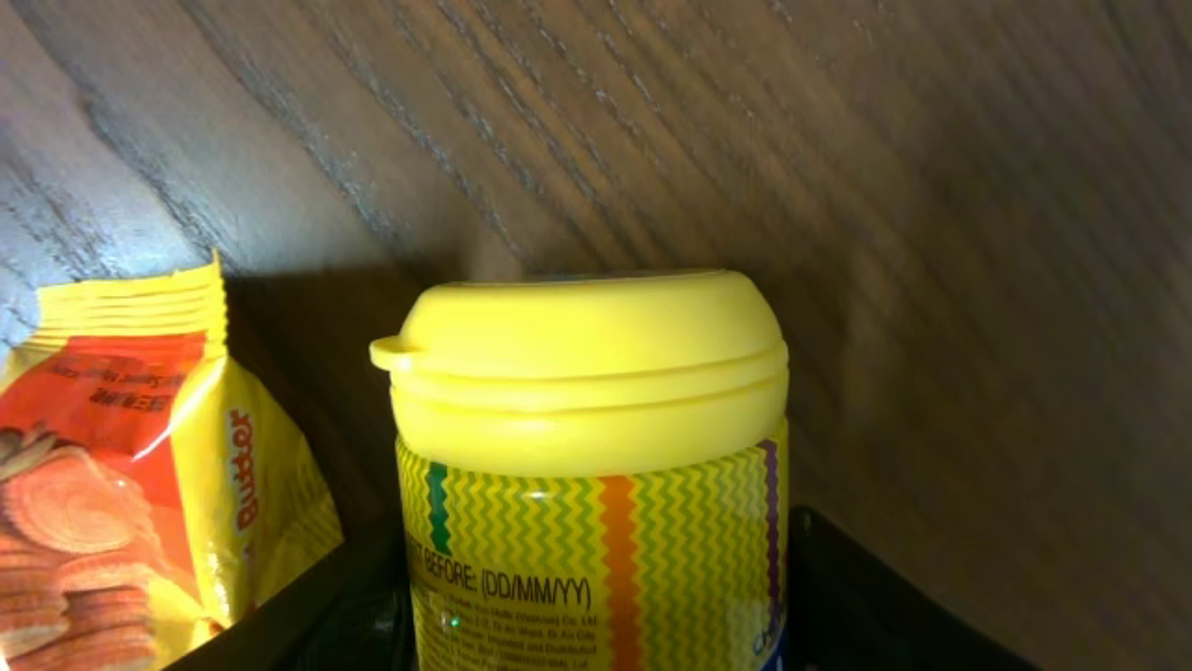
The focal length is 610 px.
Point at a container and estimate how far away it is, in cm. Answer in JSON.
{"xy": [589, 390], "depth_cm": 6.5}
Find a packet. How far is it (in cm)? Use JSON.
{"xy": [168, 509], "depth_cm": 7.8}
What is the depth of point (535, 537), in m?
0.067
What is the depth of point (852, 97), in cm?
11.9
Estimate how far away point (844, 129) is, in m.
0.120
